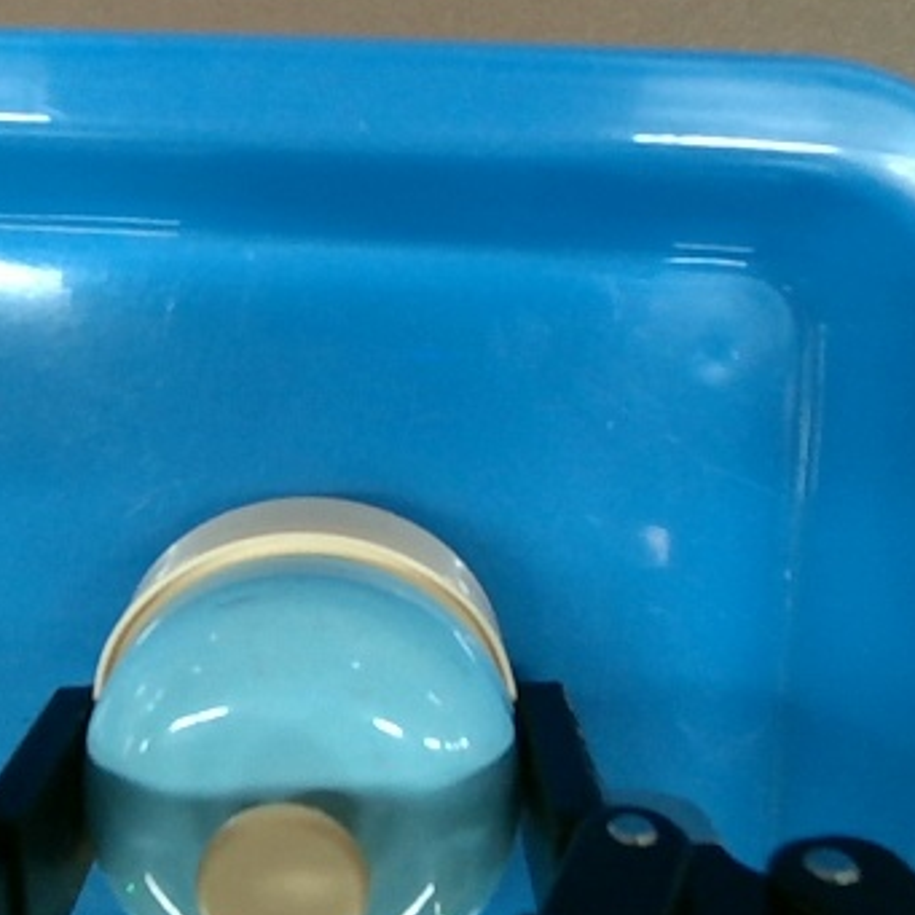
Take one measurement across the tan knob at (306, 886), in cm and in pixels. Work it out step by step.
Physical size ≈ 1.9 cm
Endpoints: (197, 886), (368, 886)
Size in pixels = 368 − 197 = 171 px
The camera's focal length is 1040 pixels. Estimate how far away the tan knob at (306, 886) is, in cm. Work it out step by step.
Distance = focal length × physical size / size in pixels = 1040 × 1.9 / 171 = 11.6 cm
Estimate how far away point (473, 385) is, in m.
0.158
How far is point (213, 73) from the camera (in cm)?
12.8
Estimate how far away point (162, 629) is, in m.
0.133
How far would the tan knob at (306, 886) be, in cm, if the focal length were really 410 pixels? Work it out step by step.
Distance = focal length × physical size / size in pixels = 410 × 1.9 / 171 = 4.6 cm
